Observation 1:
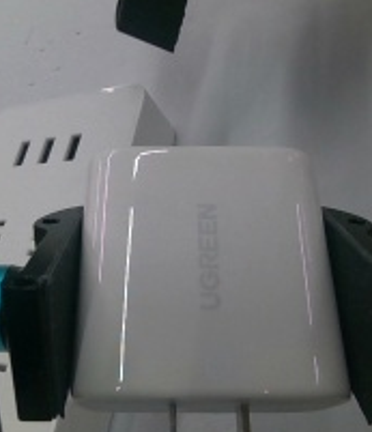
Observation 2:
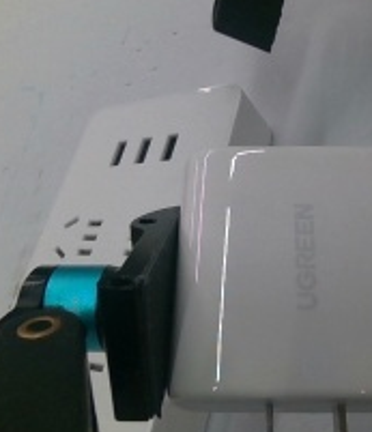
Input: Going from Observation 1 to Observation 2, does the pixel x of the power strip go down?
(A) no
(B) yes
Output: A
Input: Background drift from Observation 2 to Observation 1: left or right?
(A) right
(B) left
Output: B
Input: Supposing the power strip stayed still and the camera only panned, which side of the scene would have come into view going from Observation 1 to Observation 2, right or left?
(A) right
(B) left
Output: B
